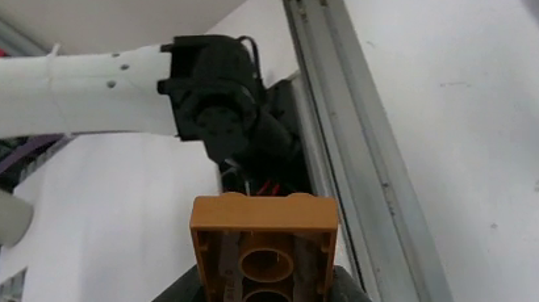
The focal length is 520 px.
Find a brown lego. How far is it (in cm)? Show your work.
Pixel: (264, 247)
Edges: (202, 280), (330, 282)
Apparent span = sqrt((330 - 202)^2 + (282 - 280)^2) = 128 px
Physical span: about 3.1 cm
Depth = focal length * physical span / apparent span = 520 * 3.1 / 128 = 12.6 cm
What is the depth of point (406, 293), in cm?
38.6
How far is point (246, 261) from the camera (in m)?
0.121
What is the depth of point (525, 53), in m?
0.408
